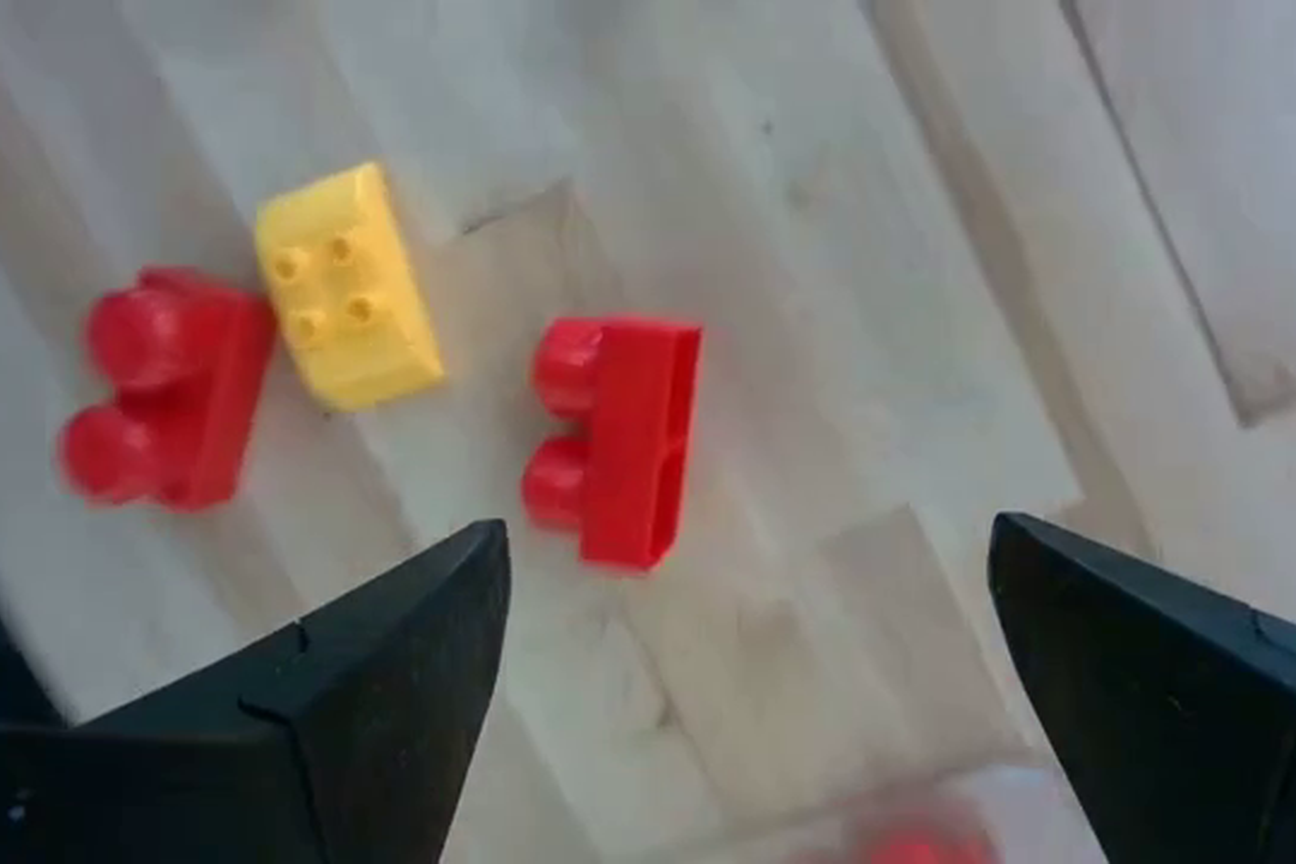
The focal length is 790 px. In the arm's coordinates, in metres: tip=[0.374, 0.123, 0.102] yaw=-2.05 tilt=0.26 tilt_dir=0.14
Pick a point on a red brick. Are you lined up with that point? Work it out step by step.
Red brick: pixel (615, 442)
Where the gripper would land: (797, 434)
Offset right in the image ≈ -0.044 m
Offset up in the image ≈ 0.002 m
Image right, in the arm's axes = (cos(yaw), sin(yaw)) = (cos(-2.05), sin(-2.05)) = (-0.461, -0.887)
Image up, in the arm's axes = (-sin(yaw), cos(yaw)) = (0.887, -0.461)
Move = offset right × image right + offset up × image up = -0.044 × (-0.461, -0.887) + 0.002 × (0.887, -0.461) = (0.022, 0.038) m
New position = tip + move = (0.374, 0.123) + (0.022, 0.038) = (0.396, 0.161) m
Distance to move = √(0.022² + 0.038²) = 0.044 m
Lined up (within 0.02 m)? 0.044 ≥ 0.02, so no
